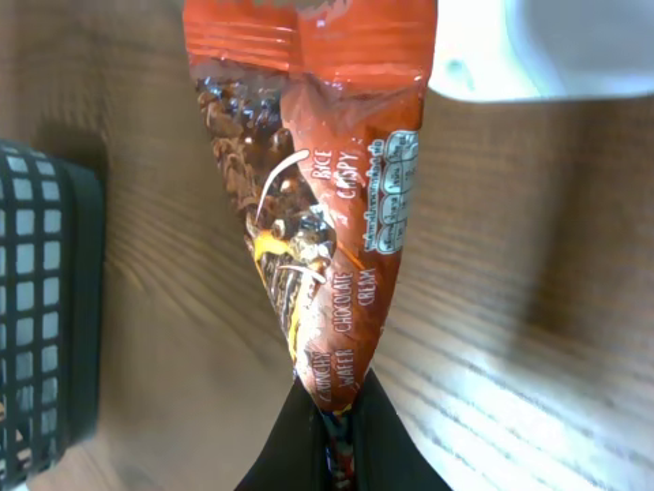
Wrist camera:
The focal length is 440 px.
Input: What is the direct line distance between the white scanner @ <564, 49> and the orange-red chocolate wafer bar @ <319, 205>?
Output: 5.7 inches.
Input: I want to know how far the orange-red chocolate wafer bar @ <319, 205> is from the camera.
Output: 2.7 inches.
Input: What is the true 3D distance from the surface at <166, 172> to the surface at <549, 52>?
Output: 12.1 inches.
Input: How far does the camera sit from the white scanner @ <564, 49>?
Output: 6.4 inches.
